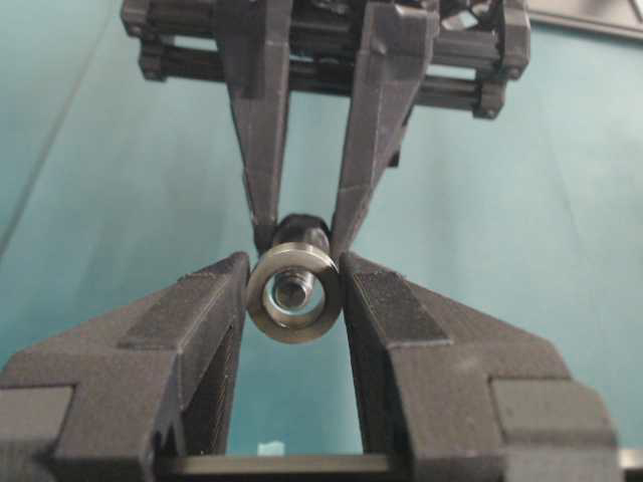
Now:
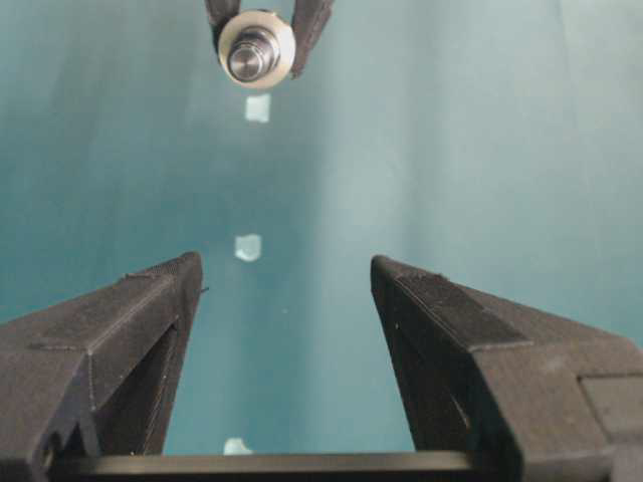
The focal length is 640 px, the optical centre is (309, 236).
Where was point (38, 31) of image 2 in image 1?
[64, 210]
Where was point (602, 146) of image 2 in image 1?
[635, 321]
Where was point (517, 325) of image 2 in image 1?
on the gripper
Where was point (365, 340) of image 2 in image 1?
out of view
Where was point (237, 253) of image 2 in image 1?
[261, 446]
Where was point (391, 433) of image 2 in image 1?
out of view
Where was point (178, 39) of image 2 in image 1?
[202, 217]
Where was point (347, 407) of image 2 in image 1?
out of view
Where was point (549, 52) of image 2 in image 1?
[569, 226]
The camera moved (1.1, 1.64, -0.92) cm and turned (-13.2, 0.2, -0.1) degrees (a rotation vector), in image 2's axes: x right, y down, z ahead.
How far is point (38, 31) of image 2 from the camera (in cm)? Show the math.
In image 1: (64, 210)
Lens distortion: small
Without the rotation = (64, 210) rotated by (13.2, -0.2, 0.1) degrees = (52, 58)
Shift in y = 58 − 31 = 27 px
Pixels from centre = 58 − 236 = -178 px
Depth = (focal length × move down − pixels from centre × move ahead) ÷ shift = (640 × 1.64 − (-178) × (-0.92)) ÷ 27 = (1049.6 − 163.76) ÷ 27 = 885.84 ÷ 27 = 32.8 cm
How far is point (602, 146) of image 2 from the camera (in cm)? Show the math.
In image 1: (635, 321)
Lens distortion: small
Without the rotation = (635, 321) rotated by (13.2, -0.2, 0.1) degrees = (631, 173)
Shift in x = 631 − 602 = 29 px
Pixels from centre = 631 − 309 = 322 px
Depth = (focal length × move right − pixels from centre × move ahead) ÷ shift = (640 × 1.1 − 322 × (-0.92)) ÷ 29 = (704 − (-296.24)) ÷ 29 = 1000.24 ÷ 29 = 34.5 cm
